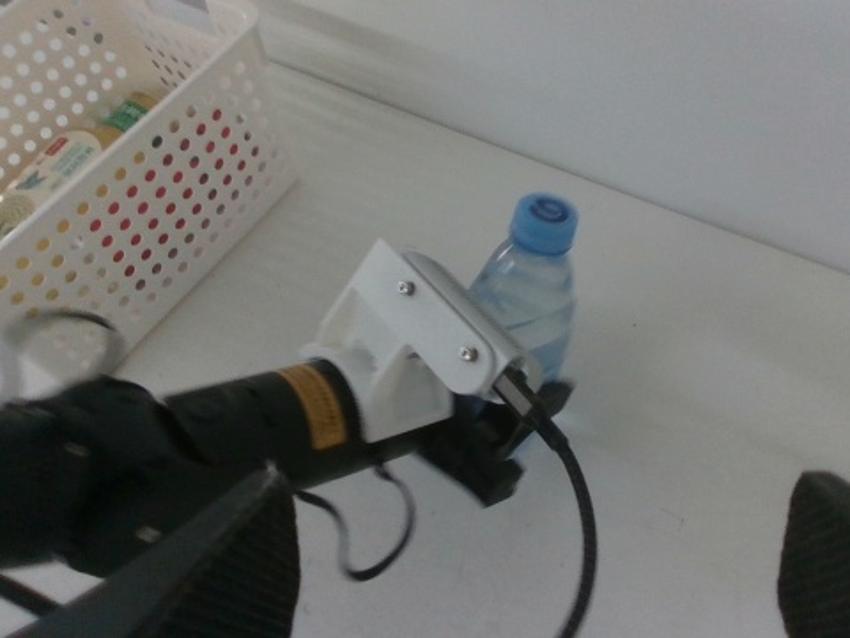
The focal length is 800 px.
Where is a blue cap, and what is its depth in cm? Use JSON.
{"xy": [544, 222], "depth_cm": 36.0}
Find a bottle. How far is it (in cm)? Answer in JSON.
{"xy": [77, 147], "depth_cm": 61.7}
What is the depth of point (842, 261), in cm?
55.4
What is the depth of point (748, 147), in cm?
52.1
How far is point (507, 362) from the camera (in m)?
0.319
